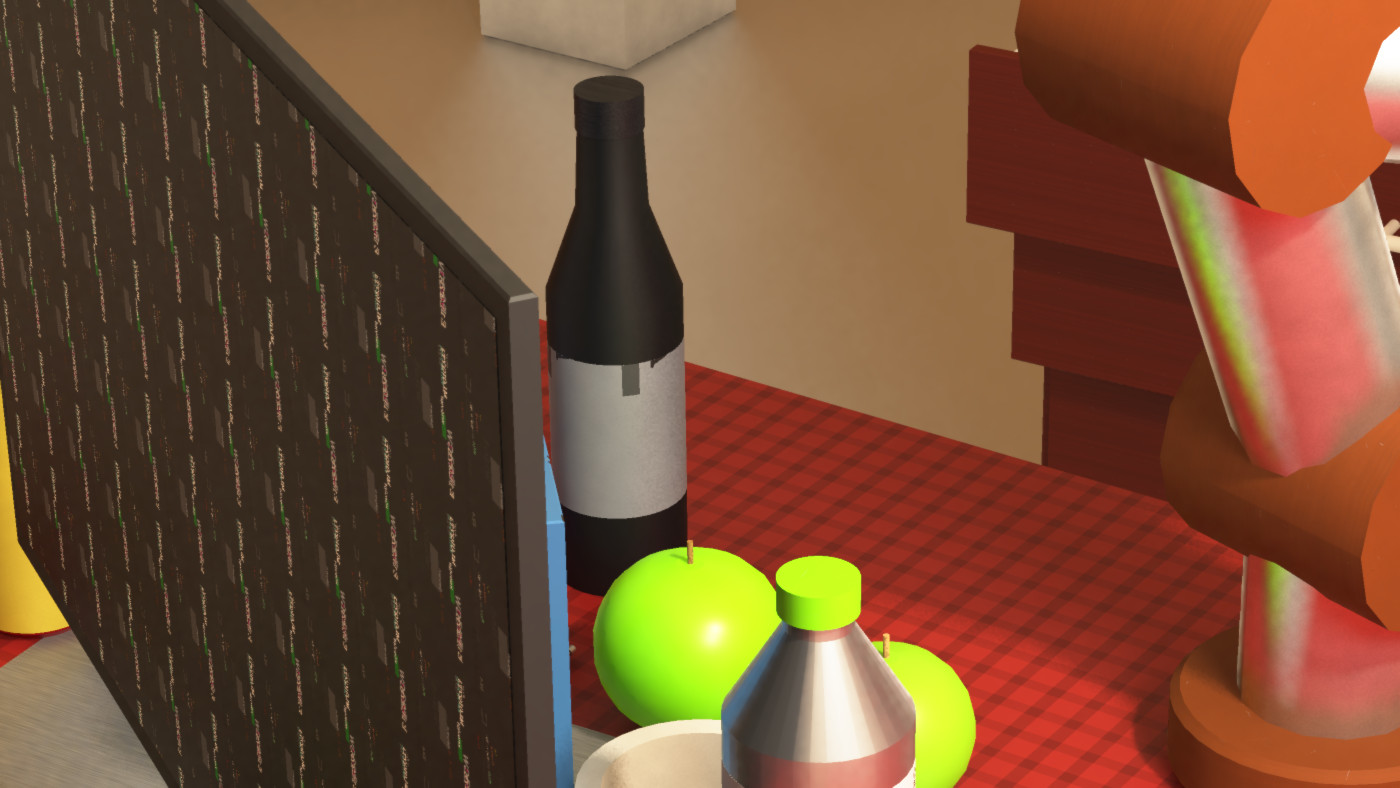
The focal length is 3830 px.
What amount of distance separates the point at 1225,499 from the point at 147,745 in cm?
42.7

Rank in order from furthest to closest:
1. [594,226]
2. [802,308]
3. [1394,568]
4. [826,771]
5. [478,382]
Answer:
[802,308] > [594,226] > [1394,568] > [826,771] > [478,382]

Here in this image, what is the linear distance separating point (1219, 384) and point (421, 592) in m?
0.49

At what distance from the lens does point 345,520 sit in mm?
1133

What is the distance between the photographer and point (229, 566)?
1274mm

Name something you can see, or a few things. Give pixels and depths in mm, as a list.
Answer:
- bottle (818, 695): 1343 mm

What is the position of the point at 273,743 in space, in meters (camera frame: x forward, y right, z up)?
(1.267, -0.141, -0.116)

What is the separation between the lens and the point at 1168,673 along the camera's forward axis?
5.367 feet

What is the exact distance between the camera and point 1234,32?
1305 mm

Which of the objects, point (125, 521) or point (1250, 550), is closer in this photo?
point (125, 521)

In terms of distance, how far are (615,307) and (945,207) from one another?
2.74 m

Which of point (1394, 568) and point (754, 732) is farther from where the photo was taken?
point (1394, 568)

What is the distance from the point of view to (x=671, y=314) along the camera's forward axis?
5.421 feet

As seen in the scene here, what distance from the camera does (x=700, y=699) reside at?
1.55m

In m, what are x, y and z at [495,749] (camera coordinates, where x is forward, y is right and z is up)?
(1.042, -0.056, -0.097)

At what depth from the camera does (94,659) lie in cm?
150.5

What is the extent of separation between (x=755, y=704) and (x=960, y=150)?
3185 millimetres

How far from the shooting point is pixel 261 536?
1.23 metres
